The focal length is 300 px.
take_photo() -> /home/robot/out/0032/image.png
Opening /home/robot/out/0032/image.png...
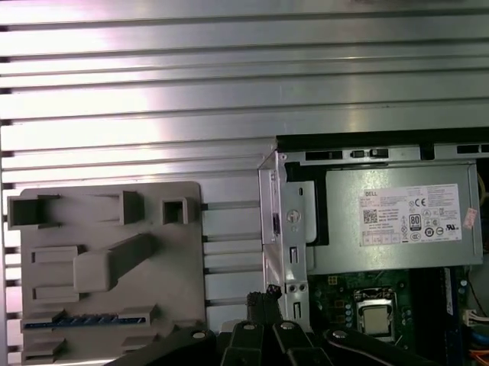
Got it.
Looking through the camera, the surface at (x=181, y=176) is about 15 in away.
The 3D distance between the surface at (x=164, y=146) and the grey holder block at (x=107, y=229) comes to 5 in.
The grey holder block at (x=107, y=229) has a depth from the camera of 14 in.
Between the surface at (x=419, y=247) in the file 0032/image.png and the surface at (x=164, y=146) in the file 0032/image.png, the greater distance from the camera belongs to the surface at (x=164, y=146) in the file 0032/image.png.
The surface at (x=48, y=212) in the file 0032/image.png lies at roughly 14 in from the camera.
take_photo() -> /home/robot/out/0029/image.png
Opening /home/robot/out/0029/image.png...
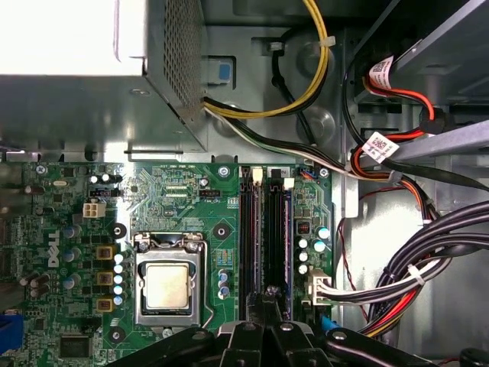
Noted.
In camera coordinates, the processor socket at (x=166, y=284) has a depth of 8 in.
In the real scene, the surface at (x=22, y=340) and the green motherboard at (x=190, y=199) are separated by 6 in, point to point.
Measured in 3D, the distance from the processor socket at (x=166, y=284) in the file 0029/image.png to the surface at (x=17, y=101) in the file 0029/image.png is 6 in.
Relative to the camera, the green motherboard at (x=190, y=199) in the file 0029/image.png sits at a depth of 9 in.
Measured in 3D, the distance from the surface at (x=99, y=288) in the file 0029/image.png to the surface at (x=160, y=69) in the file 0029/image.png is 7 in.
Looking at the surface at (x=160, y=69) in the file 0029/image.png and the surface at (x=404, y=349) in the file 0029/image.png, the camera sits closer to the surface at (x=160, y=69) in the file 0029/image.png.
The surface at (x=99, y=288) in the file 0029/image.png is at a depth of 9 in.
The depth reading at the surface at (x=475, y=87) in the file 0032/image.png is 15 in.
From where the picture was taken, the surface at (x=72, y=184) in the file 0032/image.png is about 15 in away.
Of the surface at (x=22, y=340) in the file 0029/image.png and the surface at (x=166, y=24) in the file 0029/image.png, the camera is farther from the surface at (x=22, y=340) in the file 0029/image.png.
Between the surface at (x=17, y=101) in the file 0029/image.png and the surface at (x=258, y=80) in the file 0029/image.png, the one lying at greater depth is the surface at (x=258, y=80) in the file 0029/image.png.
